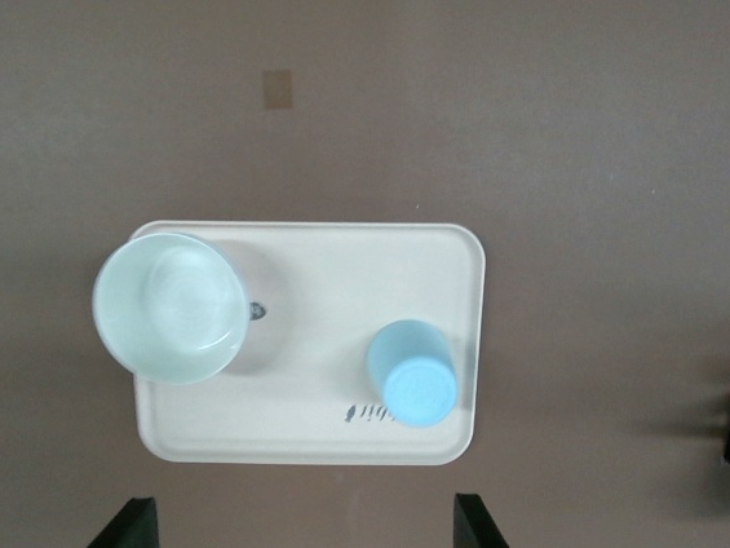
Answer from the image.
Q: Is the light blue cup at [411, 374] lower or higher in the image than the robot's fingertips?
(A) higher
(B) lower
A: (A) higher
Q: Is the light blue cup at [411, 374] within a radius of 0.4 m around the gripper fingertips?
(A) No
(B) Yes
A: (B) Yes
